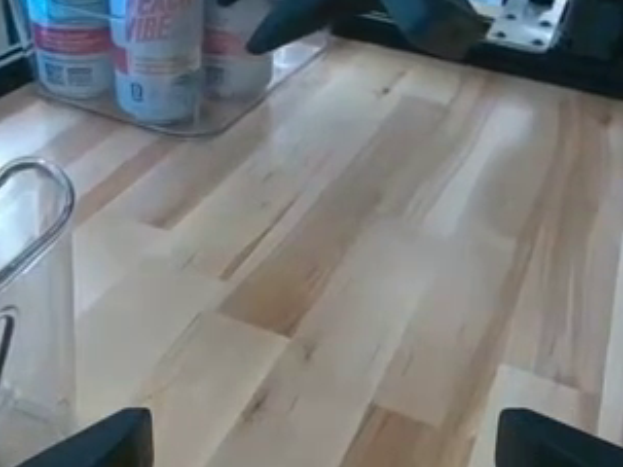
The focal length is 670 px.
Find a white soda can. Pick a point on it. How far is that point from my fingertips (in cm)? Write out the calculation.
Where the fingertips would meet: pixel (335, 441), depth ≈ 11.0 cm
White soda can: pixel (157, 9), depth ≈ 38.7 cm
Forward = object depth - fingertip depth = 38.7 - 11.0 = 27.7 cm
Right of the fingertips ≈ -7.8 cm
Down from the fingertips ≈ -20.3 cm
Total distance = √(forward² + right² + down²) = √(27.7² + (-7.8)² + (-20.3)²) = 35.2 cm
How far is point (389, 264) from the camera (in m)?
0.348
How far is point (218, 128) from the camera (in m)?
0.444
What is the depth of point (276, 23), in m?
0.340
